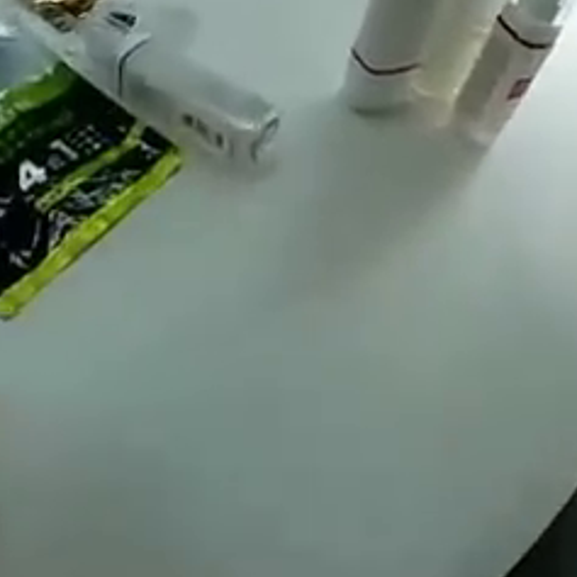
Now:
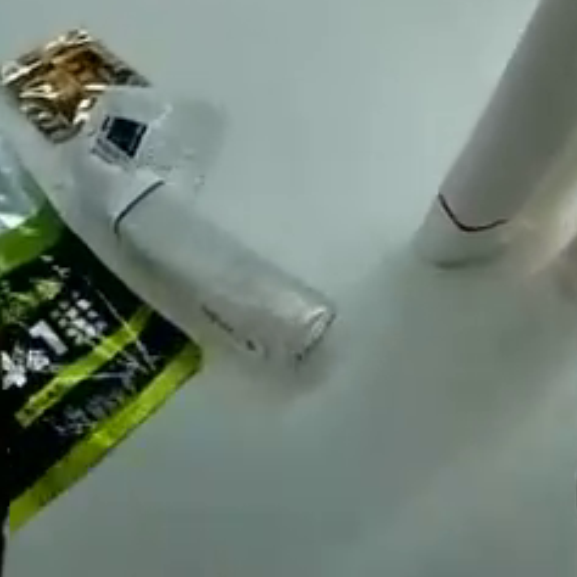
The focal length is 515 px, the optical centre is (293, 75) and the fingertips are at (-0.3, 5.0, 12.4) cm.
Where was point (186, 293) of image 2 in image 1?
[170, 106]
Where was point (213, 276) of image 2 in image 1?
[190, 92]
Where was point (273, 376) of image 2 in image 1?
[236, 169]
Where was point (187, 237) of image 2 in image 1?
[172, 68]
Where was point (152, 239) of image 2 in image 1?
[146, 71]
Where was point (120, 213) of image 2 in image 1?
[123, 55]
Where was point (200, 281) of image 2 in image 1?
[181, 95]
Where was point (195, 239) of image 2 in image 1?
[178, 69]
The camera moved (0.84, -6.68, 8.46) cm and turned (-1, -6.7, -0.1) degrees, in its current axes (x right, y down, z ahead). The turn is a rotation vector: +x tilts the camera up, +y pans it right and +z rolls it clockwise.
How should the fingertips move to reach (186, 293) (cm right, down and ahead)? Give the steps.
Same point in image 1: (170, 106)
Lens distortion: too large to triangulate
Depth by eye ≈ 16.7 cm
Right of the camera ≈ -3.8 cm
Down from the camera ≈ 7.6 cm
Offset = (right, down, depth) − fingertips = (-3.8, 7.6, 16.7) − (-0.3, 5.0, 12.4) = (-3.5, 2.6, 4.3) cm
Is that point where the fingertips would close? no
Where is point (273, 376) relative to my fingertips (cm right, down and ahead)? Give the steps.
Same point in image 1: (236, 169)
Lens distortion: too large to triangulate
Depth by eye ≈ 16.7 cm
Right of the camera ≈ -0.7 cm
Down from the camera ≈ 11.1 cm
Offset = (right, down, depth) − fingertips = (-0.7, 11.1, 16.7) − (-0.3, 5.0, 12.4) = (-0.4, 6.1, 4.3) cm
Is that point where the fingertips would close? no
